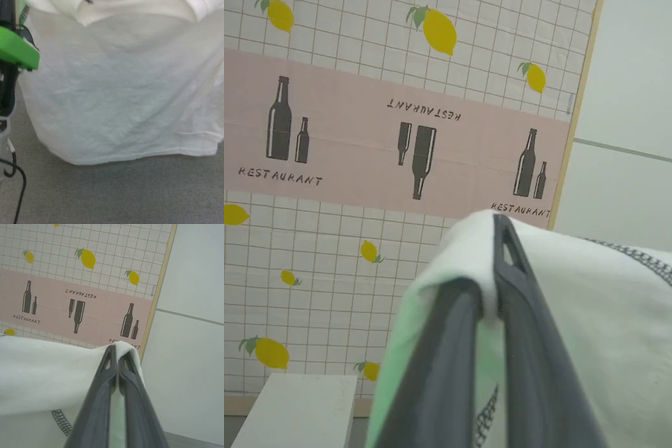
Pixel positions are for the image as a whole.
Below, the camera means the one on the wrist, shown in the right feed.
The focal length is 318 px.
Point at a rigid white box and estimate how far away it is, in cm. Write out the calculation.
Position in the image: (299, 410)
Edge pixels: (250, 410), (353, 410)
Span in pixels = 353 - 250 = 103 px
Physical span ≈ 22.4 cm
Distance from the camera = focal length × physical span / span in pixels = 318 × 22.4 / 103 = 69.2 cm
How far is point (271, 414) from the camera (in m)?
0.69
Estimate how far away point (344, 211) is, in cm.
76.2
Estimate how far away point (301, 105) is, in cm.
69.1
